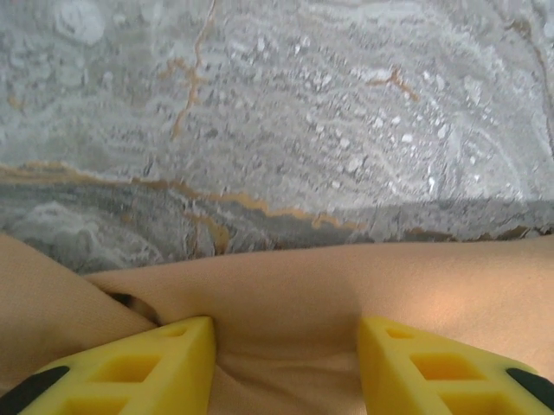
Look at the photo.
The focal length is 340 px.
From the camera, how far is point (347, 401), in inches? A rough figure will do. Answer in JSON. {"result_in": 4}
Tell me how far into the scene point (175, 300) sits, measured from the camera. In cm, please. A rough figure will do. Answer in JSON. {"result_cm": 9}
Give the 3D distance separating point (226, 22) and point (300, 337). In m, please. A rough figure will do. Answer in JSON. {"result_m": 0.09}
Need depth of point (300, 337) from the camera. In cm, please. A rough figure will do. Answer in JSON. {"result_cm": 10}
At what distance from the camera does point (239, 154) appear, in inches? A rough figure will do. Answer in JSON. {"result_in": 4}
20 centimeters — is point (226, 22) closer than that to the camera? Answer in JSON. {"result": true}
